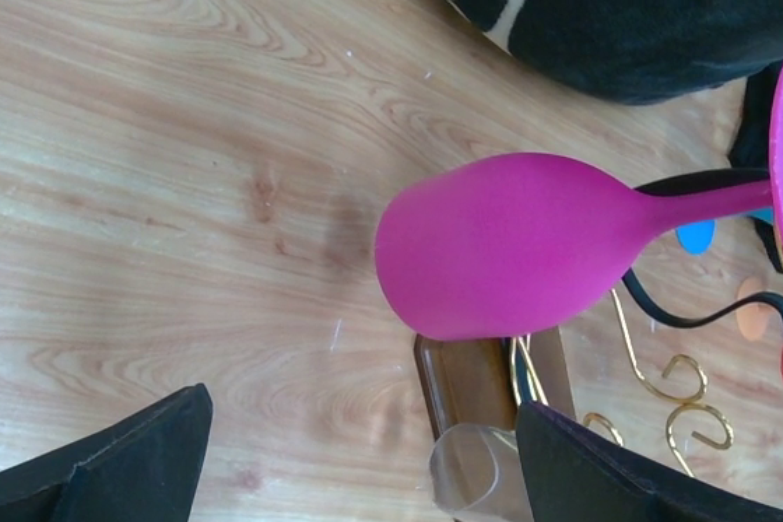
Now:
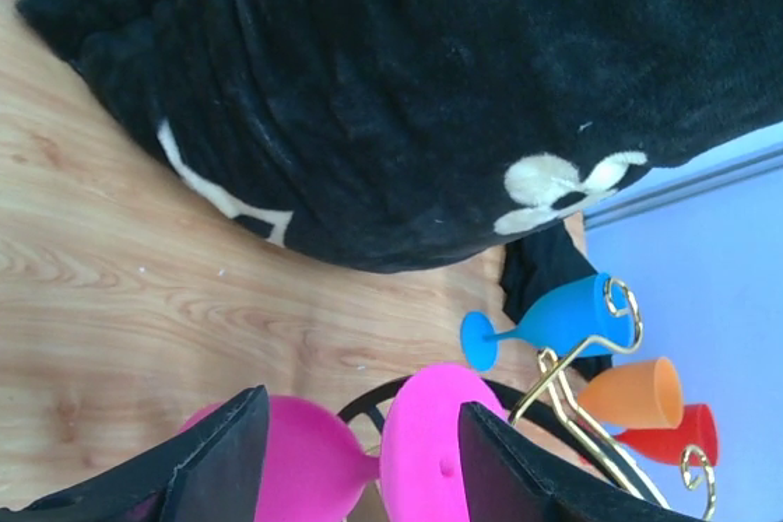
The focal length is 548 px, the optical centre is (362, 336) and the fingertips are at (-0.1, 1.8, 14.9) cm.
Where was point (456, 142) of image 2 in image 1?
out of view
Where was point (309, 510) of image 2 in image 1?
[575, 276]
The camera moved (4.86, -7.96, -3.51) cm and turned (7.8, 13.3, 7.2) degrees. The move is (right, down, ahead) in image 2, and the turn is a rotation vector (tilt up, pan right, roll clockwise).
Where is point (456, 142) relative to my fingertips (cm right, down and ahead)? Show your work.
Match in image 1: out of view, so can't triangulate
Estimated depth ≈ 29.0 cm
Right of the camera = (x − centre x) × depth ÷ focal length = (456 − 362) × 29.0 ÷ 548 = 5.0 cm
Down from the camera = (y − centre y) × depth ÷ focal length = (142 − 336) × 29.0 ÷ 548 = -10.3 cm
Offset = (right, down, depth) − fingertips = (5.0, -10.3, 29.0) − (-0.1, 1.8, 14.9) = (5.1, -12.1, 14.1) cm
Between the fingers? no
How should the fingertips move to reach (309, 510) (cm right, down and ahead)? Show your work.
Match in image 1: (575, 276)
Lens distortion: small
Corrected for the turn = (575, 276) rotated by (-7.8, -13.3, -7.2) degrees = (434, 335)
Parallax in y = 335 − 510 = -175 px
Pixels from centre = 335 − 336 = -1 px
Depth = (focal length × move down − pixels from centre × move ahead) ÷ parallax = (548 × (-7.96) − (-1) × (-3.51)) ÷ (-175) = (-4362.08 − 3.51) ÷ (-175) = -4365.59 ÷ (-175) = 24.9 cm
Right of the camera = (x − centre x) × depth ÷ focal length = (309 − 362) × 24.9 ÷ 548 = -2.4 cm
Down from the camera = (y − centre y) × depth ÷ focal length = (510 − 336) × 24.9 ÷ 548 = 7.9 cm
Offset = (right, down, depth) − fingertips = (-2.4, 7.9, 24.9) − (-0.1, 1.8, 14.9) = (-2.3, 6.1, 10.0) cm
Between the fingers? no
